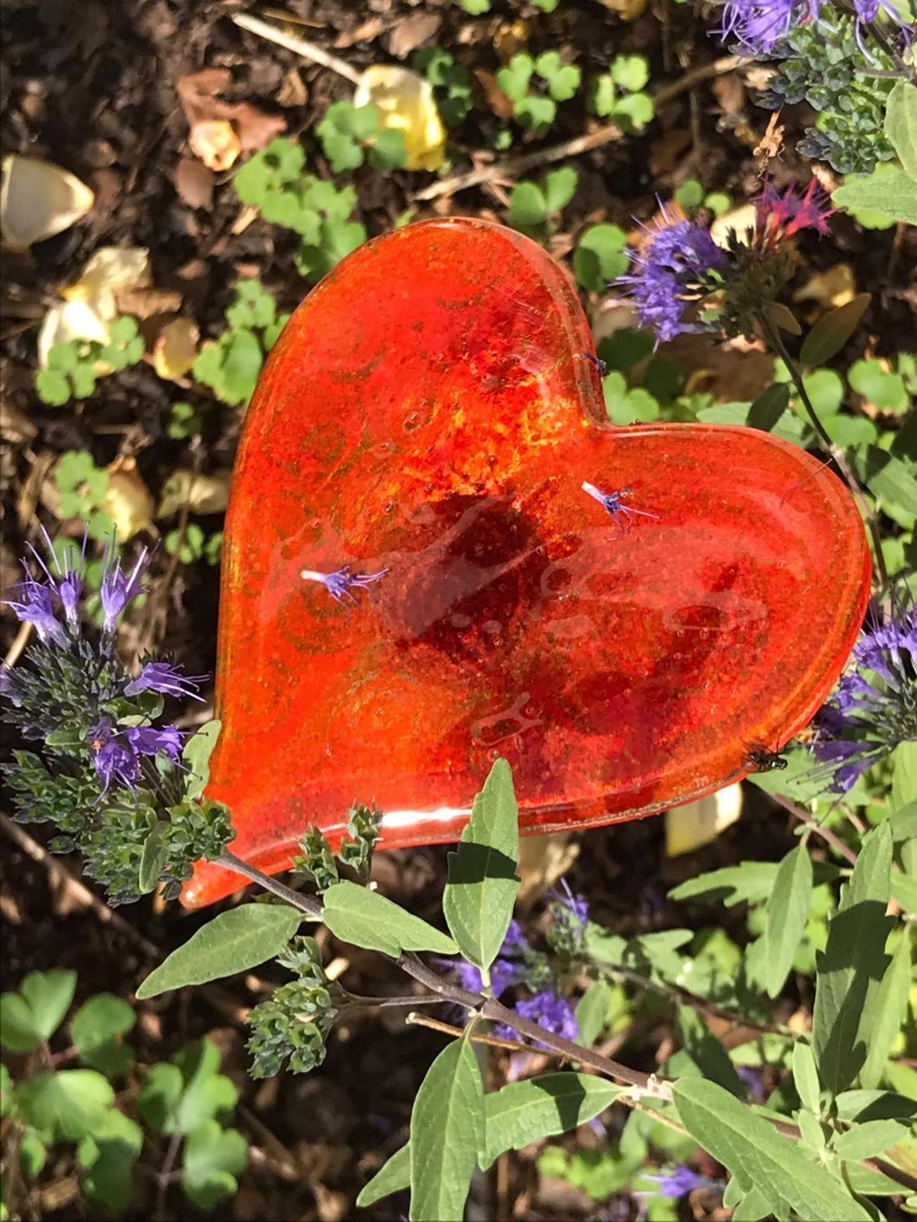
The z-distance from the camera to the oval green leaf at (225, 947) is 231 mm.
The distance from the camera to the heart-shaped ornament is 269 mm.
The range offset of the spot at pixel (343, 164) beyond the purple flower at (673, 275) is 75 mm.
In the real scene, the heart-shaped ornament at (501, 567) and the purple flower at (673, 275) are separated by 65 mm, point to point.
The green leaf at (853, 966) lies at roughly 263 mm from the camera.
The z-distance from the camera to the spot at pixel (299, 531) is 277 mm.
